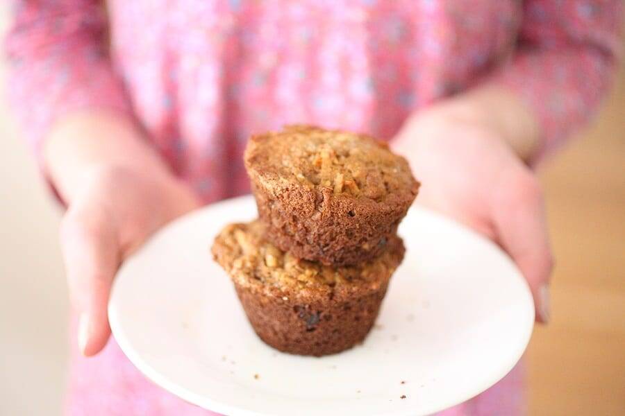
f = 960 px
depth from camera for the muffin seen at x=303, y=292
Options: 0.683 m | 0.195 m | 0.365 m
0.365 m
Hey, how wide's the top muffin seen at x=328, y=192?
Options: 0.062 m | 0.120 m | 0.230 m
0.062 m
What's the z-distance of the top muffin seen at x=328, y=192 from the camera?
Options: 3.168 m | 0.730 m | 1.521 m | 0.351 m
0.351 m
